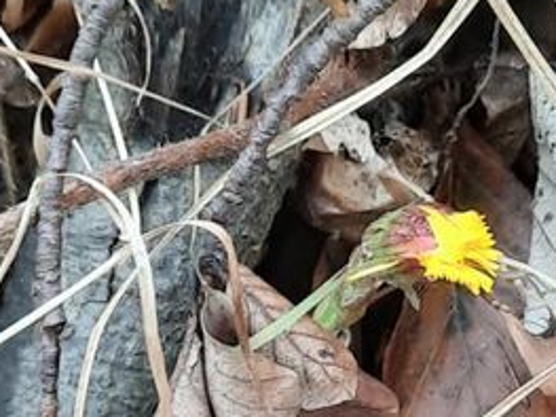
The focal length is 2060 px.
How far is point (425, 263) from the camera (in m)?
0.30
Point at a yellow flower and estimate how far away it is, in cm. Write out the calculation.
Pixel: (459, 248)
Opposite edges: (425, 206), (489, 293)
Size in pixels = sqrt((489 - 425)^2 + (293 - 206)^2) = 108 px
Real size: about 1.6 cm
Distance from the camera = focal length * real size / size in pixels = 2060 * 1.6 / 108 = 30.5 cm
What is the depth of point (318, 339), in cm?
30.9
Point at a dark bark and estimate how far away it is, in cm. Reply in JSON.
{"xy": [1, 394], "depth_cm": 31.9}
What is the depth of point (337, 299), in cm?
30.9
